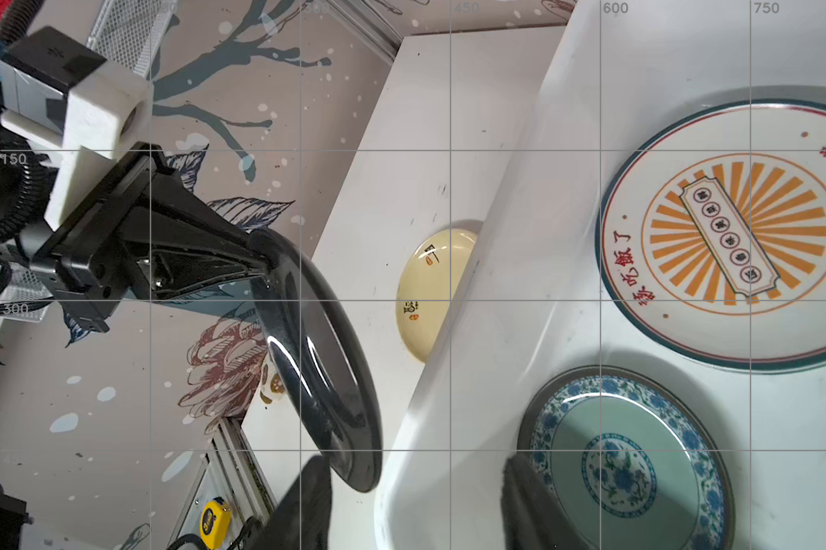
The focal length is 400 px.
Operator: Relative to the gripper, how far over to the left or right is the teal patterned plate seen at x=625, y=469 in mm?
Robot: 164 mm to the right
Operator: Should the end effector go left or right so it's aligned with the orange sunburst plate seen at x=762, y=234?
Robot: right
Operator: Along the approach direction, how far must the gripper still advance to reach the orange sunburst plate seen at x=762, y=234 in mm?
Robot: 185 mm
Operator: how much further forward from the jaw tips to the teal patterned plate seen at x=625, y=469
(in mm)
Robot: 140 mm
